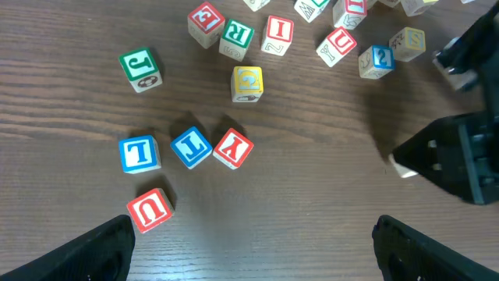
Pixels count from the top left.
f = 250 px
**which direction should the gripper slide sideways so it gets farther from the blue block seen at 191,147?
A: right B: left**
A

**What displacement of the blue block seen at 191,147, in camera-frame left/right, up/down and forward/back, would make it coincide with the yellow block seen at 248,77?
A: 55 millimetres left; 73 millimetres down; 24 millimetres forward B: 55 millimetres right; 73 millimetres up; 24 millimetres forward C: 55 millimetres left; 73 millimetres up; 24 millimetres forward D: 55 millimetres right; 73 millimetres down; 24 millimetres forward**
B

